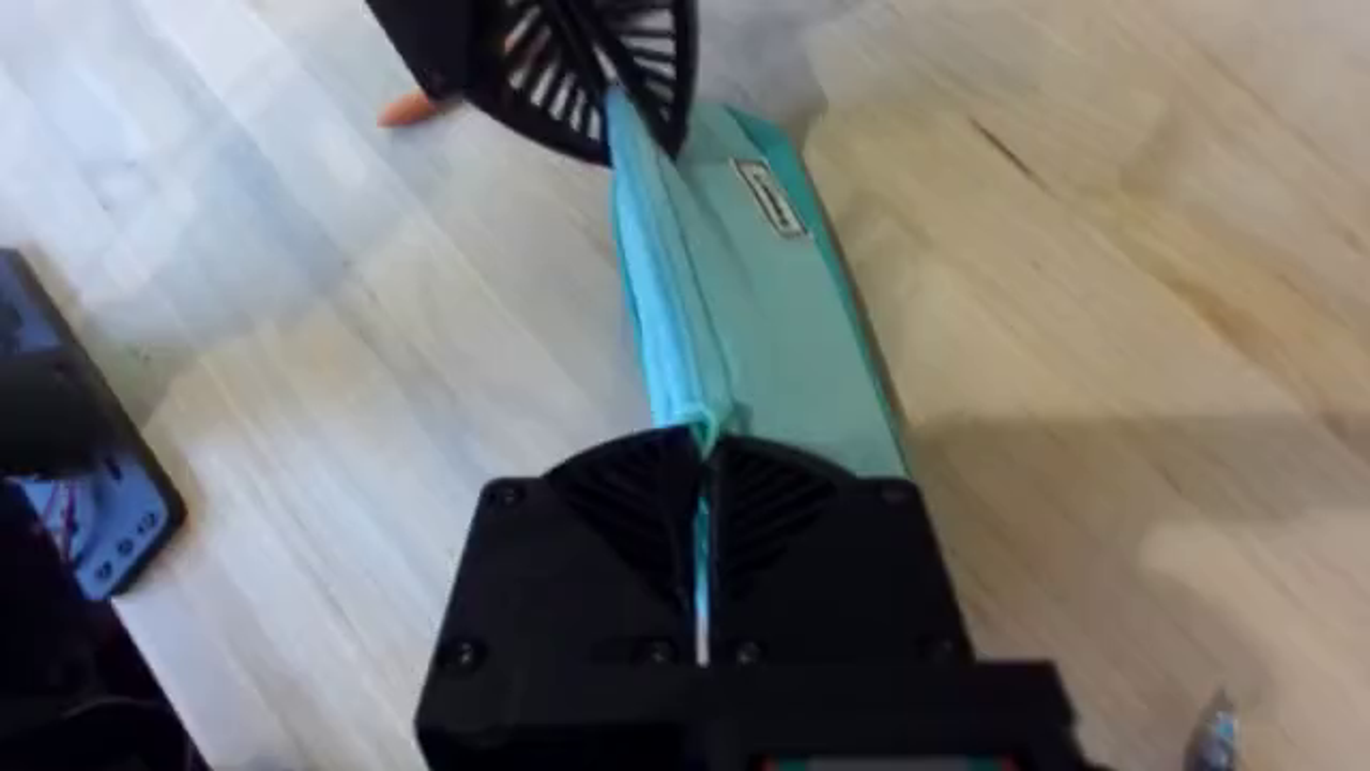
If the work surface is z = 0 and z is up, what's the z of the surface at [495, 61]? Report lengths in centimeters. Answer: ~11.8 centimeters.
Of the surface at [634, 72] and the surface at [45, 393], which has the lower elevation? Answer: The surface at [45, 393].
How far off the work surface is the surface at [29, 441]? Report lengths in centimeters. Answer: ~2.5 centimeters.
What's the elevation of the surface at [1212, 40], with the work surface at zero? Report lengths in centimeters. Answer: ~0.0 centimeters.
